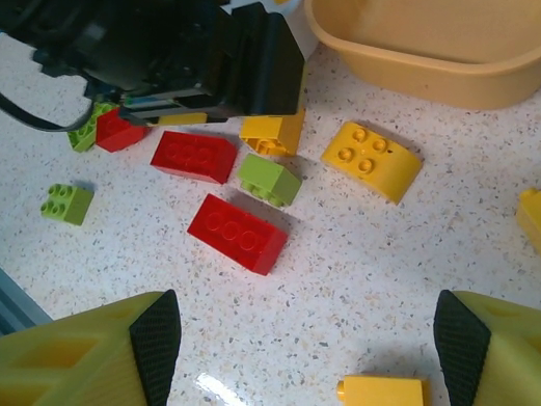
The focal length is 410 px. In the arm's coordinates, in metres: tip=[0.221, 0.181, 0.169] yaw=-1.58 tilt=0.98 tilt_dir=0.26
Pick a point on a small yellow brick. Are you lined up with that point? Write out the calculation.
Small yellow brick: pixel (382, 390)
Spot straight below the gripper: (412, 341)
Gap right in the picture ≈ -0.012 m
Gap up in the picture ≈ -0.022 m
Picture right, in the arm's axes = (cos(yaw), sin(yaw)) = (cos(-1.58), sin(-1.58)) = (-0.009, -1.000)
Picture up, in the arm's axes = (-sin(yaw), cos(yaw)) = (1.000, -0.009)
Move = gap right × picture right + gap up × picture up = -0.012 × (-0.009, -1.000) + (-0.022) × (1.000, -0.009) = (-0.022, 0.012) m
Target = tip + move = (0.221, 0.181) + (-0.022, 0.012) = (0.199, 0.193) m
Distance to move = √((-0.022)² + 0.012²) = 0.025 m
Lined up (within 0.02 m)? 0.025 ≥ 0.02, so no
